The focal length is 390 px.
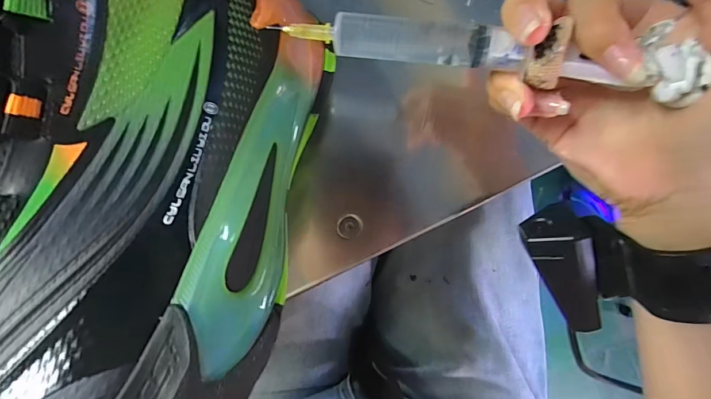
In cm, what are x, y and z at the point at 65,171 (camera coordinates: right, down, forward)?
(-7.7, -0.8, 11.0)

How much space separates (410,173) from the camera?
0.344m

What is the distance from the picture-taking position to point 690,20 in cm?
14.1

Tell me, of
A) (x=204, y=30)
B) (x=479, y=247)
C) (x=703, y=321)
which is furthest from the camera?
(x=479, y=247)

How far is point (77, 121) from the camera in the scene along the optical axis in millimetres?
113

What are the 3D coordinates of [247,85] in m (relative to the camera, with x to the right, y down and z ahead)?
(-0.040, -0.043, 0.146)

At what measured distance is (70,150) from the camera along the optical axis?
0.365 ft

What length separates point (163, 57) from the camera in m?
0.129

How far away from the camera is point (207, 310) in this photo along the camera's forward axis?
11.1 cm

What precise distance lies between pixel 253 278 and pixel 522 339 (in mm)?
304

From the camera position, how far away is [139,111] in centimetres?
12.2

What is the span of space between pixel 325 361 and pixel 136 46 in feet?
0.928

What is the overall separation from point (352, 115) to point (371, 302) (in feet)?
0.586

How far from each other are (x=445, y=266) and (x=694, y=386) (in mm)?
178

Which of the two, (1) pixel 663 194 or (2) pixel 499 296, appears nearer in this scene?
(1) pixel 663 194

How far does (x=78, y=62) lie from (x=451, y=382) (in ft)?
1.106

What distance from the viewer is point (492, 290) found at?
12.81 inches

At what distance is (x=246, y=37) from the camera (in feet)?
0.496

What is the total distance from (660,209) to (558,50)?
0.287 feet

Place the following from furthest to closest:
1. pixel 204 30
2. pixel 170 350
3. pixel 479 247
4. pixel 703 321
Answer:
pixel 479 247
pixel 703 321
pixel 204 30
pixel 170 350

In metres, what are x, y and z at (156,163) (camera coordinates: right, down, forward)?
(-0.058, -0.011, 0.119)

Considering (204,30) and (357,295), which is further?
(357,295)

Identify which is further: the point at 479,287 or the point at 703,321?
the point at 479,287
